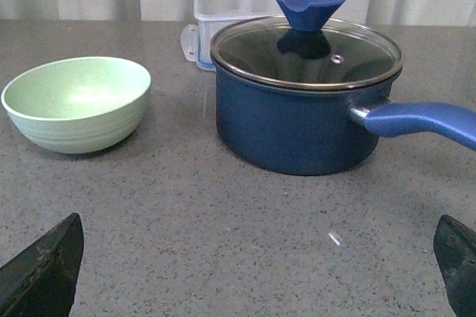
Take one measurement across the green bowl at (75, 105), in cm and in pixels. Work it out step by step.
Actual size ≈ 12.3 cm
Edge pixels: (3, 105), (146, 105)
Size in the image = 146 - 3 = 143 px
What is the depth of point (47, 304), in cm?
8.2
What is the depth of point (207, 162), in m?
0.389
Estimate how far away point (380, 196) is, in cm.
34.9
